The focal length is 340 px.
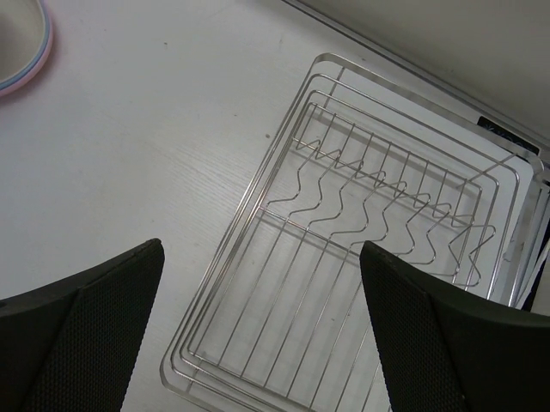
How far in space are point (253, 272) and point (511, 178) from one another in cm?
41.6

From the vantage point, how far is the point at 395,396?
0.106m

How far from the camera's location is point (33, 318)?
70 millimetres

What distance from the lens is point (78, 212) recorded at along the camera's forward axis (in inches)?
16.97

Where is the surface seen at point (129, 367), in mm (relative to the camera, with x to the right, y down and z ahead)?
(-51, 55, 116)

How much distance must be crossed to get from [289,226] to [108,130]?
27.9cm

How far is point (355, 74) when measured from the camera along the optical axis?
0.515 meters

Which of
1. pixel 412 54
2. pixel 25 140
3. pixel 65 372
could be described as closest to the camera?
pixel 65 372

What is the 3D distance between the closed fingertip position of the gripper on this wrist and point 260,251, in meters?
0.299

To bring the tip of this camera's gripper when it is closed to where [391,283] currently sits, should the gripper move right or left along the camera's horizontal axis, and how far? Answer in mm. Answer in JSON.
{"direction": "right", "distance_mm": 44}

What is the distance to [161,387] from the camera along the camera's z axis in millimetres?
400

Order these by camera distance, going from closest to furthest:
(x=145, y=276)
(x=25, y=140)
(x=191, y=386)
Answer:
(x=145, y=276)
(x=191, y=386)
(x=25, y=140)

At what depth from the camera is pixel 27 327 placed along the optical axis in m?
0.068

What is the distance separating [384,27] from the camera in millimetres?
505

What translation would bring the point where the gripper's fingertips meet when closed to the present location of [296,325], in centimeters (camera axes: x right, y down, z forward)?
(3.4, 13.1, 28.2)

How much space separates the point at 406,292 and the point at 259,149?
0.399m

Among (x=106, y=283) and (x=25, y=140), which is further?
(x=25, y=140)

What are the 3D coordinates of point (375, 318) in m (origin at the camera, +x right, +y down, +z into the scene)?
(0.038, 0.040, 0.126)

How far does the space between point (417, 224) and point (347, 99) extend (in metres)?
0.211

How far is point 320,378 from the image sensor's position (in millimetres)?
421

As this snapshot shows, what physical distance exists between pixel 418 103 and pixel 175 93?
1.203 feet

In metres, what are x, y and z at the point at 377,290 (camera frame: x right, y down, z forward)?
(0.038, 0.029, 0.124)

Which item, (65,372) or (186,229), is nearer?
(65,372)

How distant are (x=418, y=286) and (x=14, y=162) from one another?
0.519m

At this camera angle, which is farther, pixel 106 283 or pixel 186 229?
pixel 186 229

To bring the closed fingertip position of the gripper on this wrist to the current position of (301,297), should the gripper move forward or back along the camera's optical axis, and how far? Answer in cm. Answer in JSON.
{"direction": "forward", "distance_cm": 29.0}

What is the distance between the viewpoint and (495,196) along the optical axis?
0.494 m
